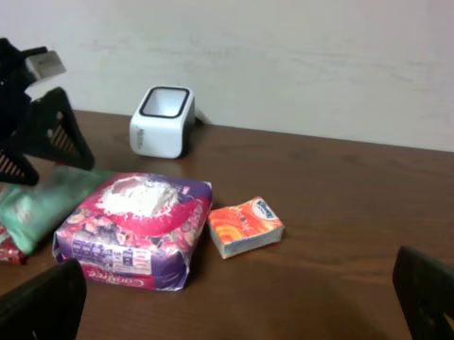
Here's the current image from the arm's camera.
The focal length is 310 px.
<question>To make 'the white barcode scanner is ___ the camera than the teal packet @ 33,208' false, which would you put in the blank, closer to or farther from?</question>
<answer>closer to</answer>
<question>To bring the teal packet @ 33,208 into the middle of the view after focusing on the white barcode scanner, should I tell the operator to pan right or left?</question>
<answer>left</answer>
<question>Which of the teal packet @ 33,208 or the white barcode scanner could be slid right, as the camera sees it, without getting any closer to the other?</question>
<answer>the white barcode scanner</answer>
<question>If this were one lens of a stereo pair, which would show the smaller disparity between left and right images: the teal packet @ 33,208 or the white barcode scanner?</question>
<answer>the white barcode scanner</answer>
